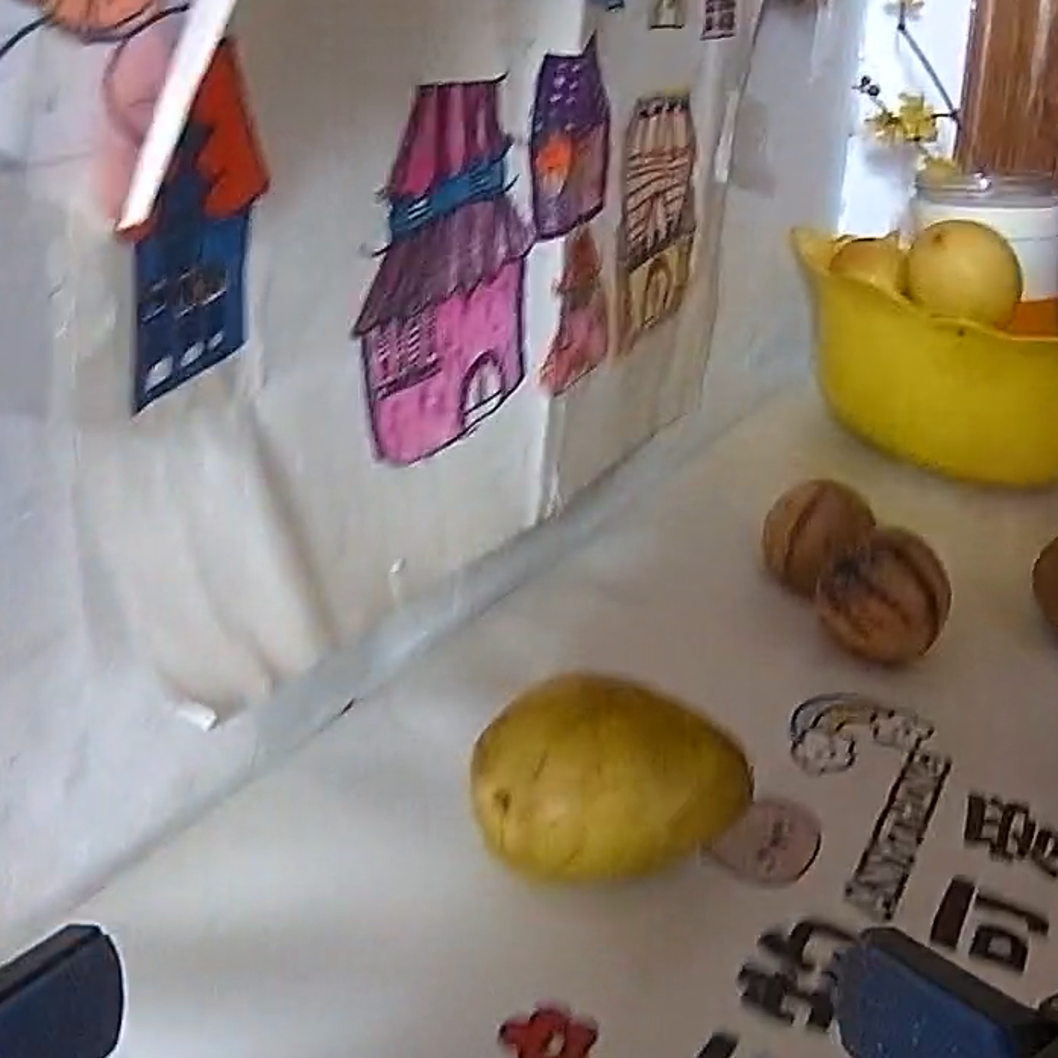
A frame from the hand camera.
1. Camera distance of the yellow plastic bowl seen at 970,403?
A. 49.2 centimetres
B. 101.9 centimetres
A. 49.2 centimetres
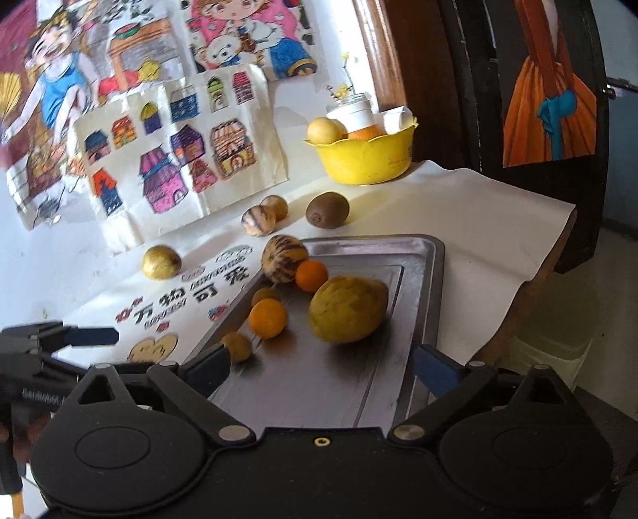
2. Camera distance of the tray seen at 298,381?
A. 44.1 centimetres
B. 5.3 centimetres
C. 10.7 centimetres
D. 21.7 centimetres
D. 21.7 centimetres
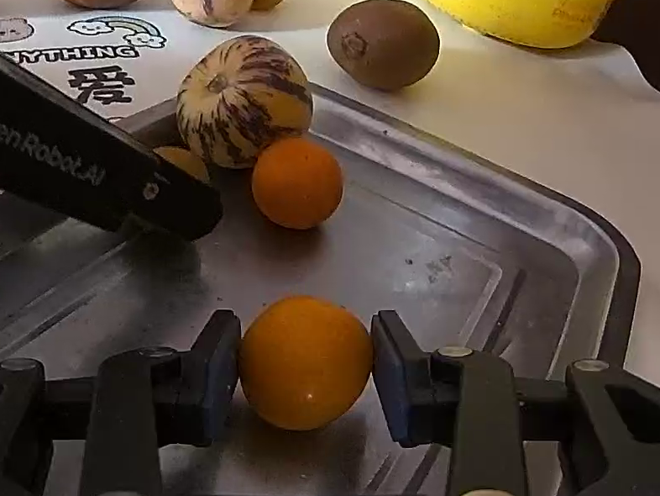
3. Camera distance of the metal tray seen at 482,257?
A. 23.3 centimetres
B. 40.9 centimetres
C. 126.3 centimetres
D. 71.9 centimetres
A. 23.3 centimetres
